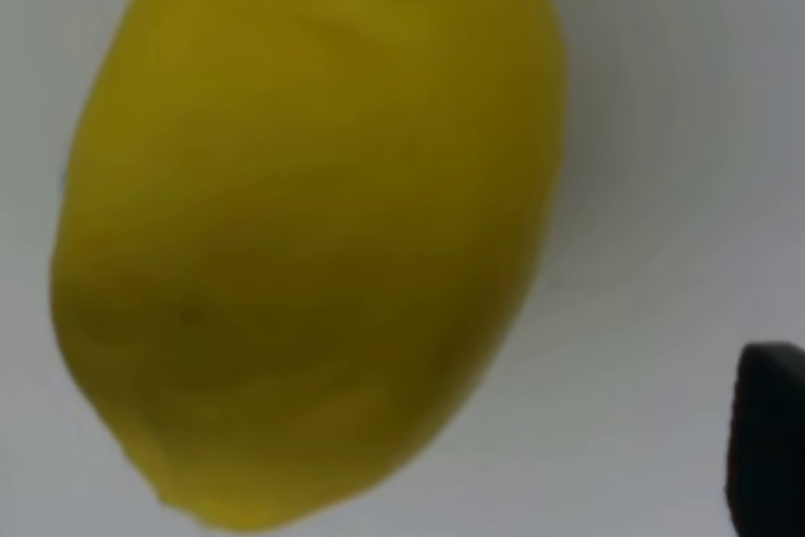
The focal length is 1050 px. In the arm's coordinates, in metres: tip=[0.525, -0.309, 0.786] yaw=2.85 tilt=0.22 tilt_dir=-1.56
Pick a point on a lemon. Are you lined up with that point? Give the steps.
Lemon: at (304, 186)
Spot straight below the gripper: (331, 412)
Offset right in the picture: about -0.004 m
Offset up in the picture: about 0.026 m
Picture right, in the arm's axes = (cos(yaw), sin(yaw)) = (cos(2.85), sin(2.85)) = (-0.958, 0.287)
Picture up, in the arm's axes = (-sin(yaw), cos(yaw)) = (-0.287, -0.958)
Move = offset right * picture right + offset up * picture up = -0.004 * (-0.958, 0.287) + 0.026 * (-0.287, -0.958) = (-0.004, -0.026) m
Target = tip + move = (0.525, -0.309) + (-0.004, -0.026) = (0.521, -0.335) m
Length of the move = sqrt((-0.004)^2 + (-0.026)^2) = 0.026 m
Lined up (within 0.02 m)? 0.026 >= 0.02, so no
